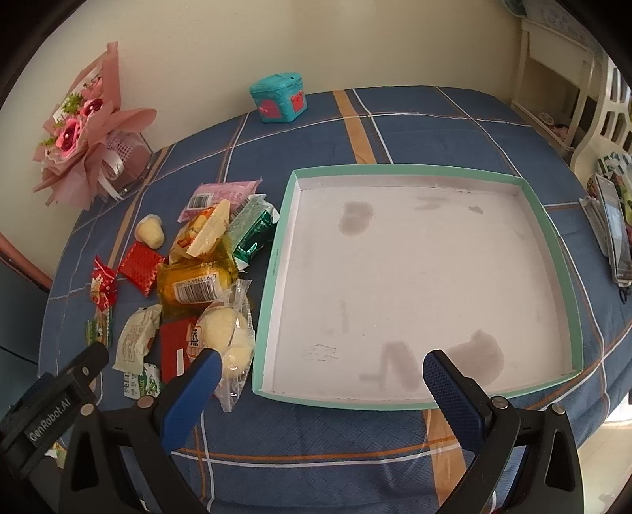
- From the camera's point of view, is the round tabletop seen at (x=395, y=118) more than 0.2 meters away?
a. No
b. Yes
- b.
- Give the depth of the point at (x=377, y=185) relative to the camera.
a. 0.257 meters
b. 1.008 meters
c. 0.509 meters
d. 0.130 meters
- a.
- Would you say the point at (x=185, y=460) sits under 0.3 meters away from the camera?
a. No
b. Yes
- b.
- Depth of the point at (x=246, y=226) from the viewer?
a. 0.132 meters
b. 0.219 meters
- b.
